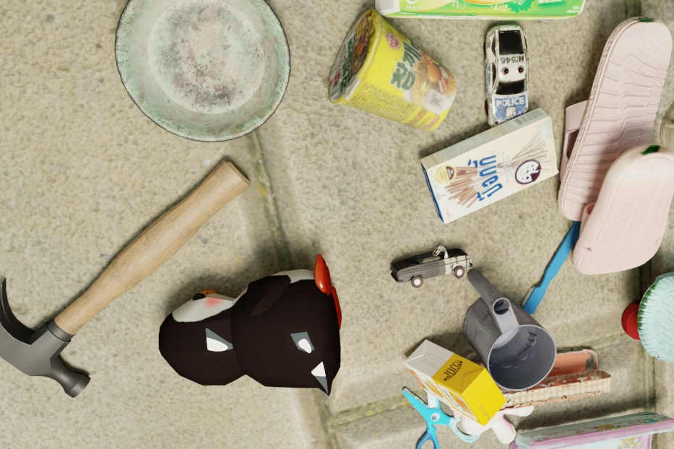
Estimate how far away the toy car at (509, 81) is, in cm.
72.4
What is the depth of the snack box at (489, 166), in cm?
74.7
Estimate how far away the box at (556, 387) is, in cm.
83.9
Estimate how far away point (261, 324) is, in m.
0.628
